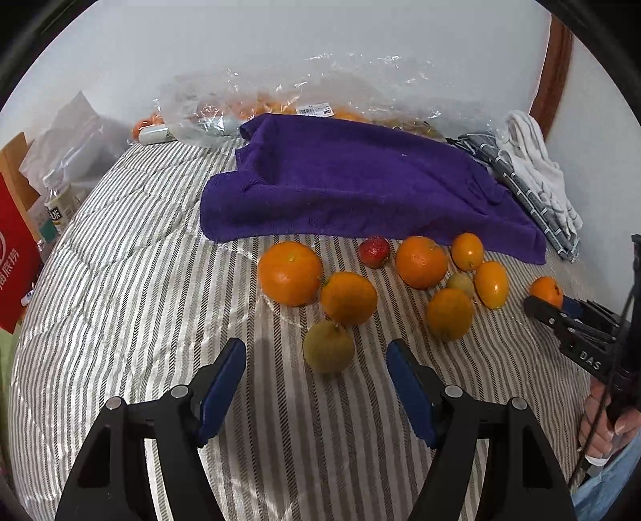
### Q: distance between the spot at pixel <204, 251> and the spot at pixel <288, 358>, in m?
0.101 m

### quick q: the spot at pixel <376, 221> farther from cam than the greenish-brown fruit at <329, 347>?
Yes

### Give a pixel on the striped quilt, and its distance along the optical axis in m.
<140, 281>, 0.145 m

